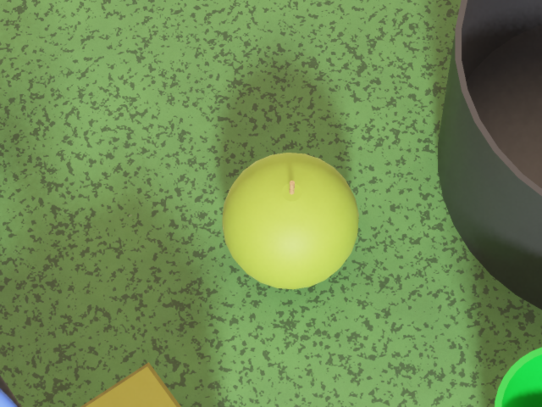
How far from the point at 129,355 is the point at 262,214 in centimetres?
10.4

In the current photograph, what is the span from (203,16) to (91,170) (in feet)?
0.378

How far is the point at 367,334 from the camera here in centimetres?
85.8

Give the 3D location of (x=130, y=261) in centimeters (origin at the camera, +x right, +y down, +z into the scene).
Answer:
(-7.4, 3.1, 87.5)

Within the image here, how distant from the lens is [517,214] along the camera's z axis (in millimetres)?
797

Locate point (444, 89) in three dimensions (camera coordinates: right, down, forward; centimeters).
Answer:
(9.6, -6.3, 92.3)

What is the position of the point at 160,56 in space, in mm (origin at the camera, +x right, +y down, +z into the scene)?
(-62, -82, 931)

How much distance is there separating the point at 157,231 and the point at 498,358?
0.191 m

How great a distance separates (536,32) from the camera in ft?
3.070

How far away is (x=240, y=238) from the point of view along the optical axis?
2.719 feet

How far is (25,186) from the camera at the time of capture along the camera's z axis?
0.894 metres

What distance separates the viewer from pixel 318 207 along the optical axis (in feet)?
2.693

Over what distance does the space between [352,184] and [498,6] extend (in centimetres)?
12.2

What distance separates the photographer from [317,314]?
2.830 ft

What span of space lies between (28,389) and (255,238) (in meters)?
0.140

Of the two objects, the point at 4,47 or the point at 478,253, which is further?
the point at 4,47

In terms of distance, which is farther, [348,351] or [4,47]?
[4,47]

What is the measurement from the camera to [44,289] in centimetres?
86.7

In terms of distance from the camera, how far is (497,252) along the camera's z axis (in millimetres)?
847

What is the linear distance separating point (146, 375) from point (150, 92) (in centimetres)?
22.4
